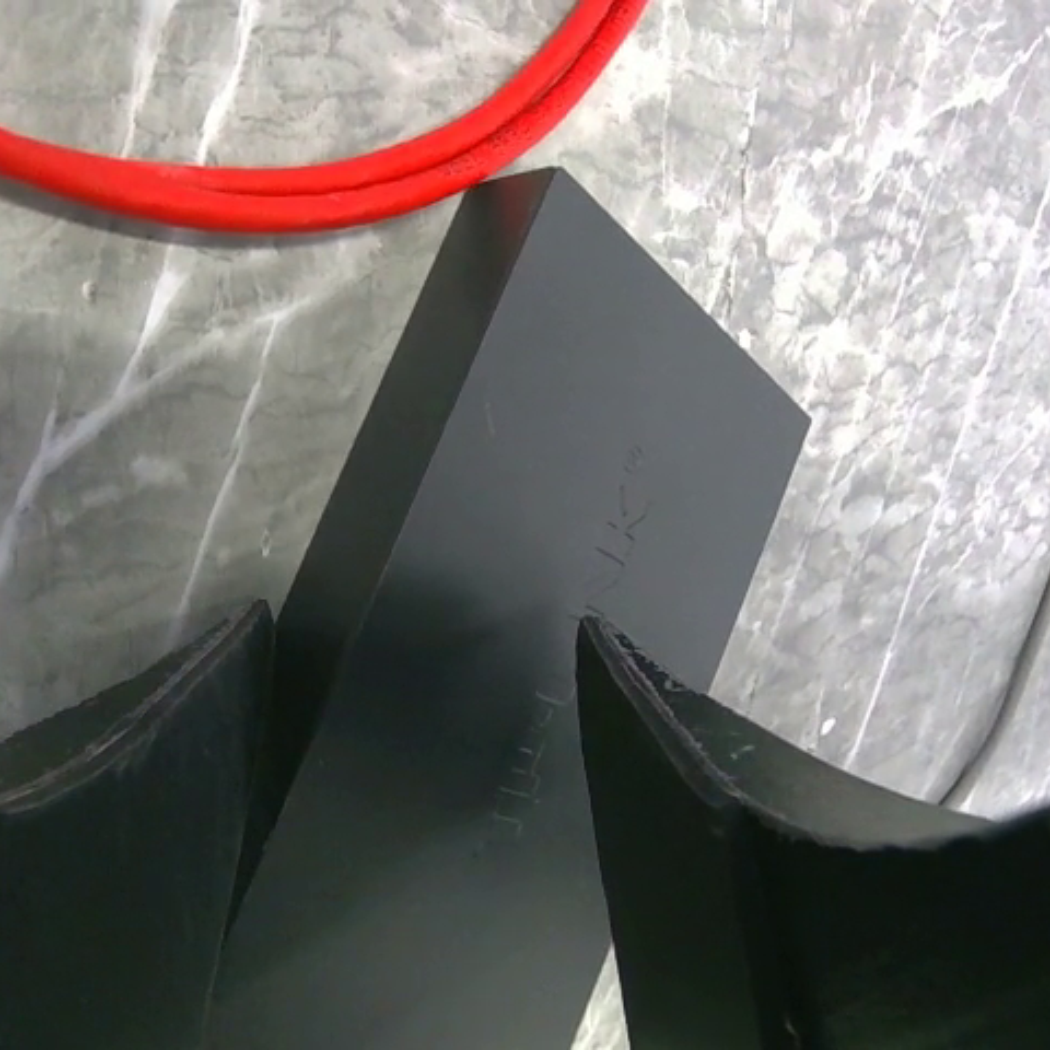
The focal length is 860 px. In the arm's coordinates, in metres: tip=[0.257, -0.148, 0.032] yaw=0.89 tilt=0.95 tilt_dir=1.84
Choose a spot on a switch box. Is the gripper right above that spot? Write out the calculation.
Switch box: pixel (569, 462)
Spot straight below the gripper: (424, 632)
Error right in the picture ≈ 0.030 m
Error up in the picture ≈ 0.028 m
Picture right, in the arm's axes = (cos(yaw), sin(yaw)) = (cos(0.89), sin(0.89)) = (0.629, 0.777)
Picture up, in the arm's axes = (-sin(yaw), cos(yaw)) = (-0.777, 0.629)
Move = error right × picture right + error up × picture up = 0.030 × (0.629, 0.777) + 0.028 × (-0.777, 0.629) = (-0.003, 0.041) m
New position = tip + move = (0.257, -0.148) + (-0.003, 0.041) = (0.254, -0.107) m
Distance to move = √((-0.003)² + 0.041²) = 0.041 m
Lined up (within 0.02 m)? 0.041 ≥ 0.02, so no
